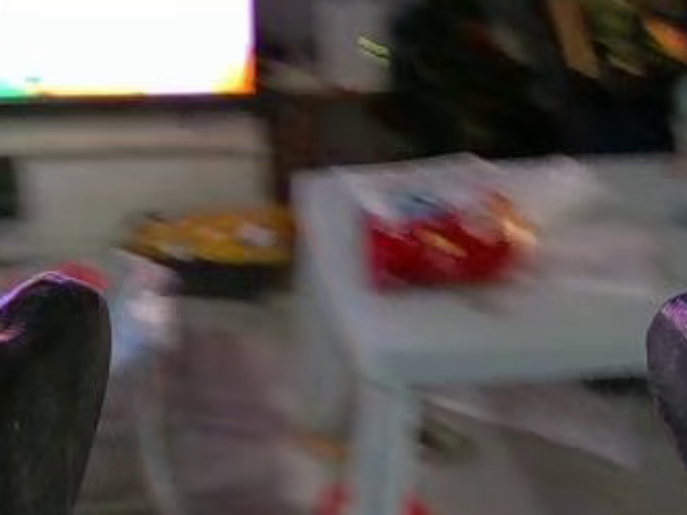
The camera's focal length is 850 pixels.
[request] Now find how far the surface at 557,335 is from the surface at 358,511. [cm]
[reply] roughly 29.3 centimeters
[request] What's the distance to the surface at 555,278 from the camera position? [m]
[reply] roughly 0.977 meters
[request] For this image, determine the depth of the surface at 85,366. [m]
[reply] roughly 0.091 meters
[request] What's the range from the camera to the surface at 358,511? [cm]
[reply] roughly 94.9 centimeters
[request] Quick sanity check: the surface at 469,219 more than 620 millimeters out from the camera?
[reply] yes
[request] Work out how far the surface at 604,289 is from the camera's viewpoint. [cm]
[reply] roughly 96.3 centimeters
